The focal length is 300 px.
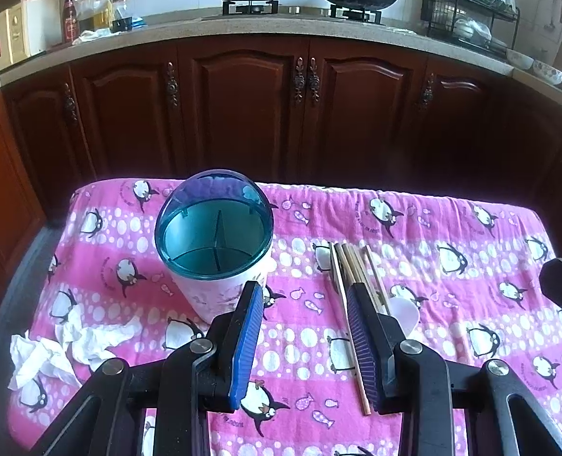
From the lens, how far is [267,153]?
3.318 feet

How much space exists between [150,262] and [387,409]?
1.283 ft

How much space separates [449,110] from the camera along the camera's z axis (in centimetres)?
90.1

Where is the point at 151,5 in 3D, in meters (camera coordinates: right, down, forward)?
(-0.633, -1.033, 1.013)

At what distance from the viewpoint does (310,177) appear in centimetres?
108.8

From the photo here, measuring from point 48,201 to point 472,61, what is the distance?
180.8 centimetres

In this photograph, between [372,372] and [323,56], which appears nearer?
[372,372]

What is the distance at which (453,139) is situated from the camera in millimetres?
981

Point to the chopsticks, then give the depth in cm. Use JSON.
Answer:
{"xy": [351, 268], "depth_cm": 38.6}

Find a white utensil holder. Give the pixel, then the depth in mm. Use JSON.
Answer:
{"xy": [213, 243], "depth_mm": 324}

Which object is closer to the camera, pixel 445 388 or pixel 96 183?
pixel 445 388

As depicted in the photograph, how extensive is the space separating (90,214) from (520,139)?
1.277m

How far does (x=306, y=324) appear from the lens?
341 millimetres

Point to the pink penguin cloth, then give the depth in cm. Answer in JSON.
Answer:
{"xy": [453, 292], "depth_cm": 37.0}

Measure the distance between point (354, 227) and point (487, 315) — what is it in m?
0.239

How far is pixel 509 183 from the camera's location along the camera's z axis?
2.891ft

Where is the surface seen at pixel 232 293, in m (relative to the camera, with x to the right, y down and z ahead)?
(-0.047, 0.062, 0.277)

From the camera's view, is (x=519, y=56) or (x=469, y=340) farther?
(x=519, y=56)

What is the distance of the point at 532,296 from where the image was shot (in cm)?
33.5

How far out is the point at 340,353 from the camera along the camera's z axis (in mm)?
311
